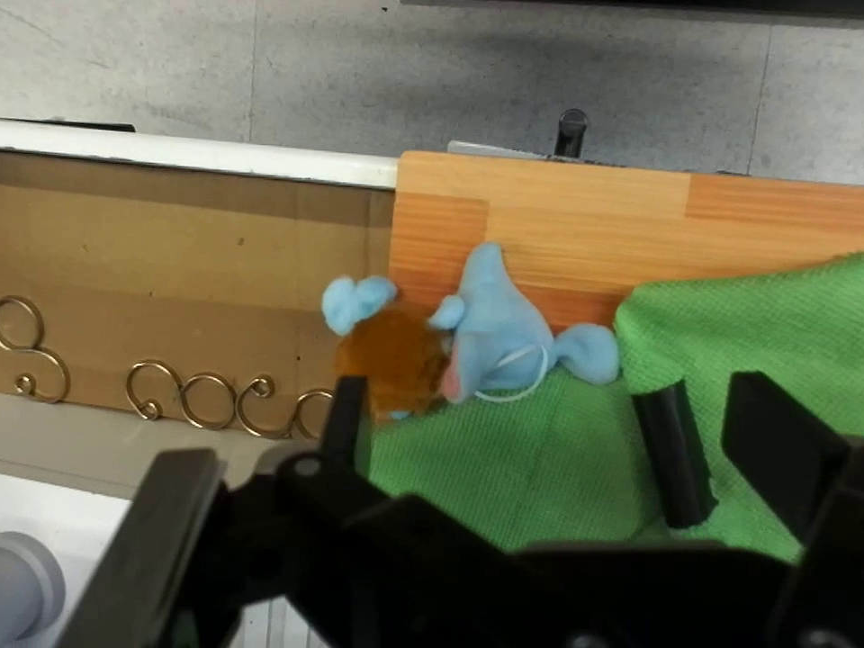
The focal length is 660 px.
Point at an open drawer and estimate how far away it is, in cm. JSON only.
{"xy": [165, 243], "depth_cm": 39.2}
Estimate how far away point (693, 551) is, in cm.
9.6
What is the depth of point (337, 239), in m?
0.369
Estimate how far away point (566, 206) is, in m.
0.253
